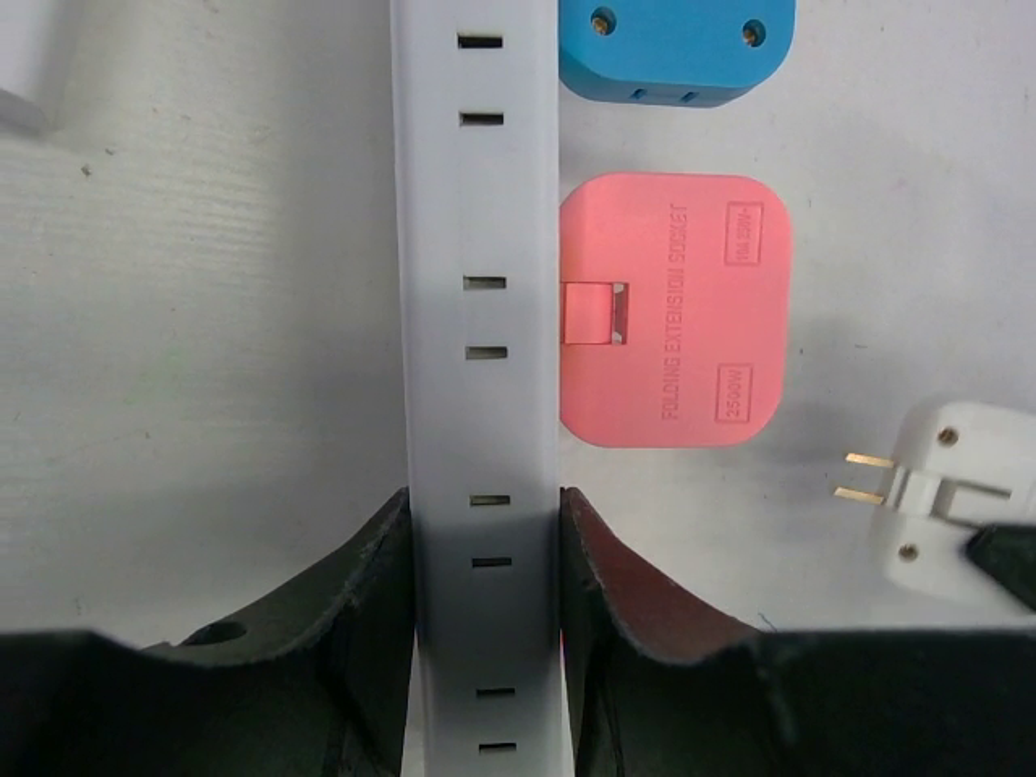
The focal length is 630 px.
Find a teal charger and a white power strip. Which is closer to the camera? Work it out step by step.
Teal charger: pixel (653, 52), depth: about 13.8 cm
White power strip: pixel (473, 60), depth: about 10.9 cm
Compare the depths: 10.9 < 13.8
Answer: white power strip
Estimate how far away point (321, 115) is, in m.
0.166
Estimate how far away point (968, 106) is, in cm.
33.6
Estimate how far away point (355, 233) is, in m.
0.175
